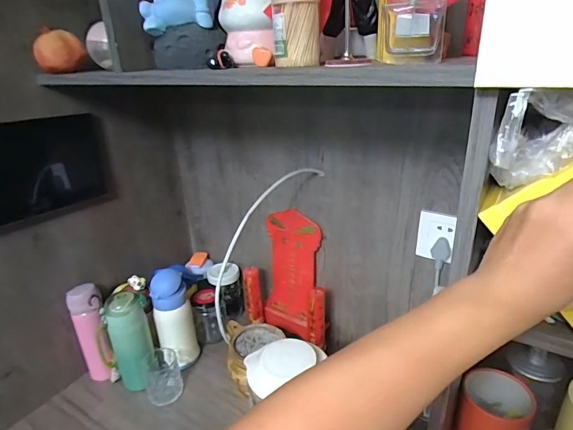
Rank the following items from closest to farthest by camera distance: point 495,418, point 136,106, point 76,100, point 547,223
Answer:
1. point 547,223
2. point 495,418
3. point 76,100
4. point 136,106

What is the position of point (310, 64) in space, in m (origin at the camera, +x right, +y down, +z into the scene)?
(0.025, -0.159, 0.403)

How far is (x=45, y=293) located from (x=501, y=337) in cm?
79.6

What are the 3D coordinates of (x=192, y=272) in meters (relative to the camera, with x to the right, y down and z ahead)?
(-0.242, 0.149, 0.984)

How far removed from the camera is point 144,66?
22.16 inches

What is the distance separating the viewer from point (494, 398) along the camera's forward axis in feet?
2.085

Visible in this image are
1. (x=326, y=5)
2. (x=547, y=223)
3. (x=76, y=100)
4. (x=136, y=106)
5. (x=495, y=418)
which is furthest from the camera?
(x=136, y=106)

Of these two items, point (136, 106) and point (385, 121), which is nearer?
point (385, 121)

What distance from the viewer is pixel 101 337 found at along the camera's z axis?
75.9 centimetres

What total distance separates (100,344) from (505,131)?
79.7 centimetres

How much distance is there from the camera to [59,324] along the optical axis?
783 millimetres

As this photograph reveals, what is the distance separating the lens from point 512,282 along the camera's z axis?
259 mm

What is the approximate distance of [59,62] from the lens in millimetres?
610

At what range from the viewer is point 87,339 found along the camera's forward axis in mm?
807

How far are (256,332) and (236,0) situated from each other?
0.630m

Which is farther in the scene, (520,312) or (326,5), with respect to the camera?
(326,5)

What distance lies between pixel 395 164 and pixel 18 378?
0.812 m

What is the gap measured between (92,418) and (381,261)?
0.649 m

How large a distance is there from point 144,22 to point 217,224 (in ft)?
1.807

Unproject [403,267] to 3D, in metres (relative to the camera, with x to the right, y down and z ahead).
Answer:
(0.222, 0.101, 0.728)

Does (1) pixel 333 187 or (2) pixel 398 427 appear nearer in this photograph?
(2) pixel 398 427

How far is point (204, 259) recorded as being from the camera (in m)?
1.030

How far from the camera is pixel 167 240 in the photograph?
0.999 metres
